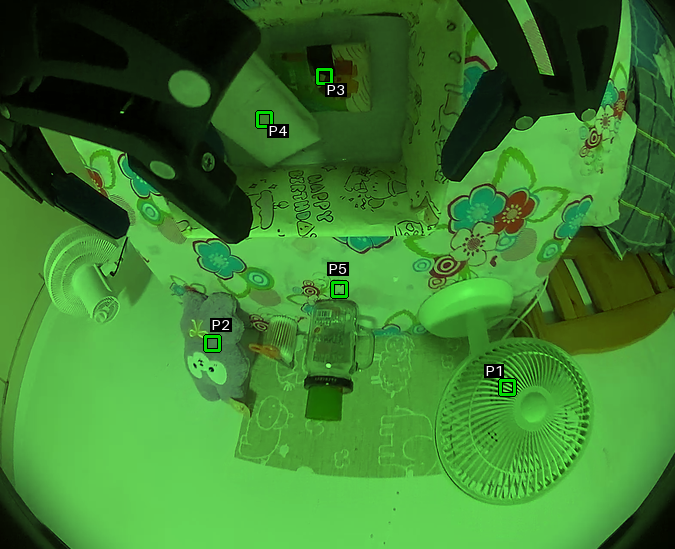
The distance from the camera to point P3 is 14.3 cm.
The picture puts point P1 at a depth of 22.7 cm.
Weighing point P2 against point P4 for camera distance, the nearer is point P4.
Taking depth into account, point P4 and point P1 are 34.1 cm apart.
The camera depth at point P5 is 40.2 cm.
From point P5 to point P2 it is 24.0 cm.
